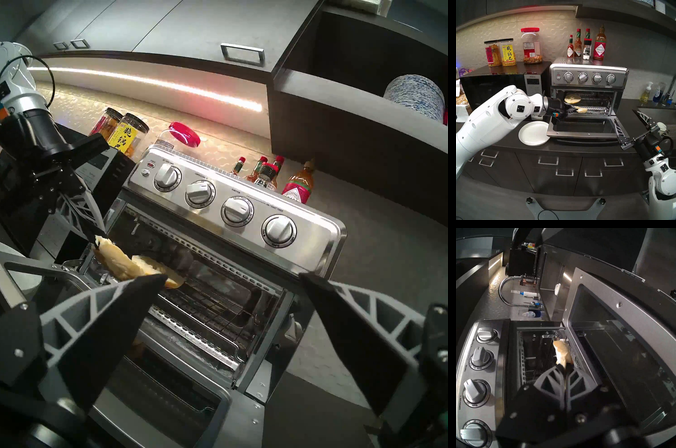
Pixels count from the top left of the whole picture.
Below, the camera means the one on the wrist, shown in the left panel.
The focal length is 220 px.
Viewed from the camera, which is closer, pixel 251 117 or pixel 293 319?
pixel 293 319

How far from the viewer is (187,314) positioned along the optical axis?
38.5cm

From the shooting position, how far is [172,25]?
57.0cm

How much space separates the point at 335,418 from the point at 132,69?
4.025 ft

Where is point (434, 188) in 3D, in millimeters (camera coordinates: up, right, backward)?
(89, 538, -466)

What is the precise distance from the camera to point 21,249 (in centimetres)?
43.3

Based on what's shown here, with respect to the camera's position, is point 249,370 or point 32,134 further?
point 249,370

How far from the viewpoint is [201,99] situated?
71.9cm

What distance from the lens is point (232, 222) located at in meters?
0.334

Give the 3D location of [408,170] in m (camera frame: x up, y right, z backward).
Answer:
(0.133, 0.457, -0.472)

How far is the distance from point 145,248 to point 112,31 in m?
0.828

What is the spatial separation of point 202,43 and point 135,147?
40.4 centimetres

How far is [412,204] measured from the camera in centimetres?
58.4

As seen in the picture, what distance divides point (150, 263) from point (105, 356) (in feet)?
1.133

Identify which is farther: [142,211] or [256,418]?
[142,211]

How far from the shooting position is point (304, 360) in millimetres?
587

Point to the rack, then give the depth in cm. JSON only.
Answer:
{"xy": [212, 307], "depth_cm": 36.2}

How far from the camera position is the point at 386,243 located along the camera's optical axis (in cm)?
61.8
